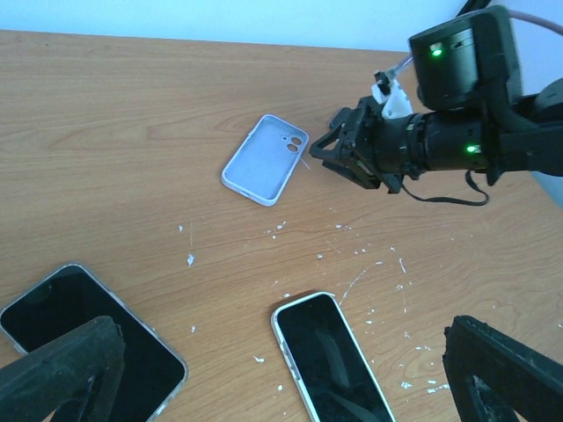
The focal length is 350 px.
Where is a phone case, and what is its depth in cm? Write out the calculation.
Location: (259, 170)
Edge pixels: (241, 146), (291, 173)
Size in the image = √((291 - 241)² + (173 - 146)²) = 57 px
Actual size ≈ 7.7 cm
Depth = focal length × actual size / size in the image = 350 × 7.7 / 57 = 47.3 cm
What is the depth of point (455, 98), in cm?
27.1
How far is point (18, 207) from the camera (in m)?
0.33
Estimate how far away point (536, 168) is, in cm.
24.8
